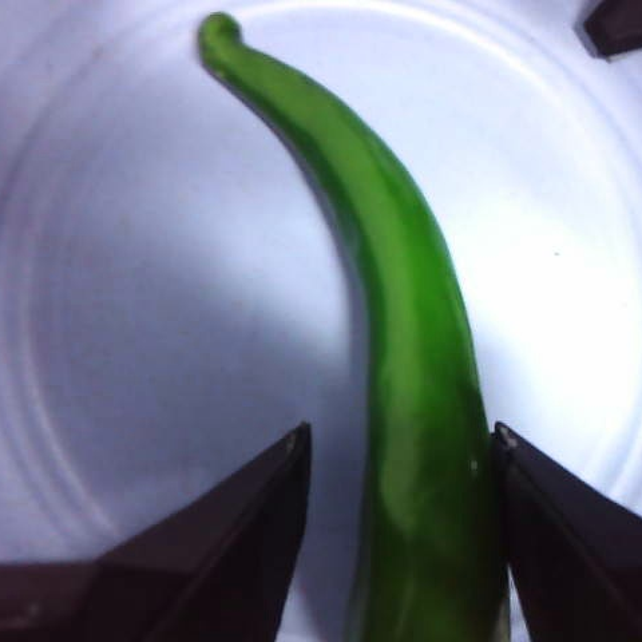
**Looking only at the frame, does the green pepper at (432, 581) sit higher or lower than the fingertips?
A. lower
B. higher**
A

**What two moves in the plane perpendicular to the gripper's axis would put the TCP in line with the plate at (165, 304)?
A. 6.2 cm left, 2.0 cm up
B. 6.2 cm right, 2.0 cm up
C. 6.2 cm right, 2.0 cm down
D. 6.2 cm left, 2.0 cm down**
A

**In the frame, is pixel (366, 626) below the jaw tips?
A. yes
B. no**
A

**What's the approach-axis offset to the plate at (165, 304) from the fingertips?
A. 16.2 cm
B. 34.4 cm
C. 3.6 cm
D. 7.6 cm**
C

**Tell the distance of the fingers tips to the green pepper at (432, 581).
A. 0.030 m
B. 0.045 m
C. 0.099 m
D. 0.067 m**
A

